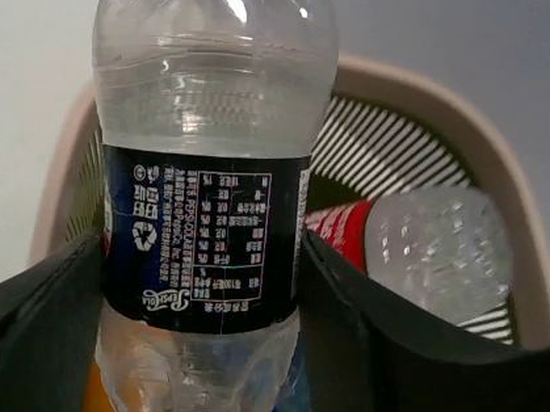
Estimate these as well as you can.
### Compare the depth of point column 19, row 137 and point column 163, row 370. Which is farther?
point column 19, row 137

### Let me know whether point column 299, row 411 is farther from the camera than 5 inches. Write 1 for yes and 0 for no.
1

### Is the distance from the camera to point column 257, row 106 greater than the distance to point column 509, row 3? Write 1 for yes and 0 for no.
0

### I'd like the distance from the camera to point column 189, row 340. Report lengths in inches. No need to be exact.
5

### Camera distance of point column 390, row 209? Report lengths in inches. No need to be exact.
9

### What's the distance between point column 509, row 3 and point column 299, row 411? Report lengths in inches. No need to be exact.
15

